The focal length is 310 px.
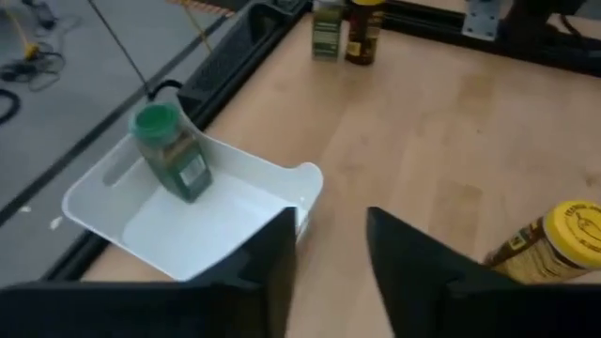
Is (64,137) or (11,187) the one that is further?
(64,137)

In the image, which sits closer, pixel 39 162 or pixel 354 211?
pixel 354 211

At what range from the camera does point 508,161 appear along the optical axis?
374mm

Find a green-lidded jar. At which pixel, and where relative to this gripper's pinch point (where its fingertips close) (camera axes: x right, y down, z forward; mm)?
(169, 154), offset (-132, -35, 167)

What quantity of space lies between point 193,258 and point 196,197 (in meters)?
0.069

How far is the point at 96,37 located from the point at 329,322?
252.9 cm

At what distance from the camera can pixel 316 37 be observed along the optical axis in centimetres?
46.5

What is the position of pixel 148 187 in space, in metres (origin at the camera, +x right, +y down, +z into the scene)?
(-0.170, 0.017, 0.333)

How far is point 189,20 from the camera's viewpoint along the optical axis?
2.176m

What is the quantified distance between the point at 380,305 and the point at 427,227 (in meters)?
0.099

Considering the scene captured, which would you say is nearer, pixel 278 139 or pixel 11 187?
pixel 278 139

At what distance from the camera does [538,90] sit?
1.469 feet

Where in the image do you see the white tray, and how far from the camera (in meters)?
(272,188), 0.341 meters

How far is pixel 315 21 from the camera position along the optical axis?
1.466 ft

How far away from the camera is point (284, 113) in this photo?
42.5 centimetres

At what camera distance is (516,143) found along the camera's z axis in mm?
391

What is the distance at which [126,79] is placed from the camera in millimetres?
1794

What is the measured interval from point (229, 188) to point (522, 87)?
451mm

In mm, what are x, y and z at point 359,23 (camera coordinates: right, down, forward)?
(81, -214, 438)
